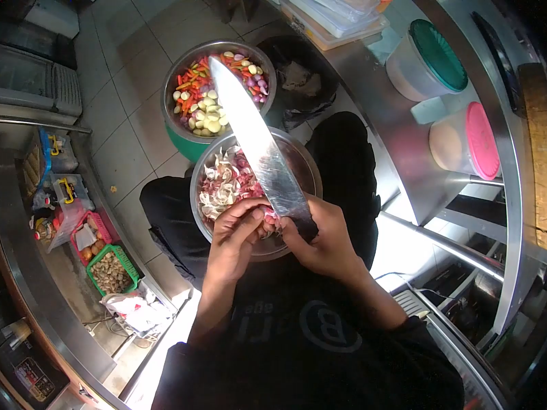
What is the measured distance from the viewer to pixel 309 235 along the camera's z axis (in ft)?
0.993

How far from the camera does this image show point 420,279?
1149 millimetres

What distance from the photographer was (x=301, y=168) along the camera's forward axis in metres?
0.487

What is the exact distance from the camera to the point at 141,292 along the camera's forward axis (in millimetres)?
882

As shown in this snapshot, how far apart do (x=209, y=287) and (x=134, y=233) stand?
3.602ft

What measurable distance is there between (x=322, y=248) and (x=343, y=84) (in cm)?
64.0

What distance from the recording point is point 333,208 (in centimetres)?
26.2

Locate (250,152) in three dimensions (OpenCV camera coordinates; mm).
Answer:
(-25, -57, 223)

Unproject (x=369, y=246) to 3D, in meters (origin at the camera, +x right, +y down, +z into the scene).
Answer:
(0.221, 0.093, 0.436)

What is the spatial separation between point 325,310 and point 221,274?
0.176 metres

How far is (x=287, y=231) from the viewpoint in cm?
27.8

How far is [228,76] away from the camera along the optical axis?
15.9 cm

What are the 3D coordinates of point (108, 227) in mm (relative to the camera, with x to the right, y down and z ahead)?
(-884, 122, 866)

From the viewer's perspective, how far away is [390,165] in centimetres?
67.0

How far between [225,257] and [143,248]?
3.723ft

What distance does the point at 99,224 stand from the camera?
82.5 centimetres

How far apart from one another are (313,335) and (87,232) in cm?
117.5
